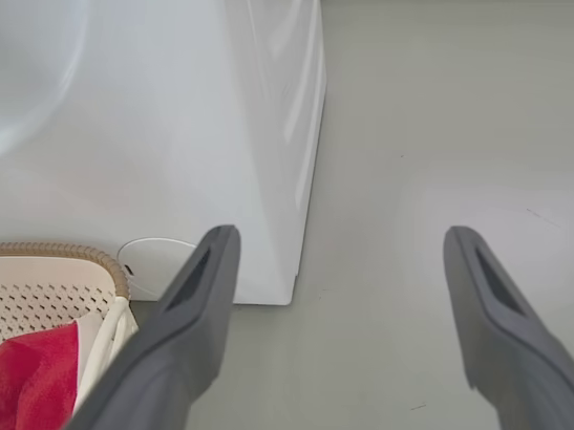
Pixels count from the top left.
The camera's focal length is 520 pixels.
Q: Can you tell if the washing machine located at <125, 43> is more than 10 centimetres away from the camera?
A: Yes
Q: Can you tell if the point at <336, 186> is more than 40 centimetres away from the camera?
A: Yes
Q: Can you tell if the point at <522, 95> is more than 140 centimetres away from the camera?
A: No
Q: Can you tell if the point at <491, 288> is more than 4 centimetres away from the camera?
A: Yes
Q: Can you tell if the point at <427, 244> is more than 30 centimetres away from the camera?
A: Yes
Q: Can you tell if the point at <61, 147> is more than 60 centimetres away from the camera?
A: No
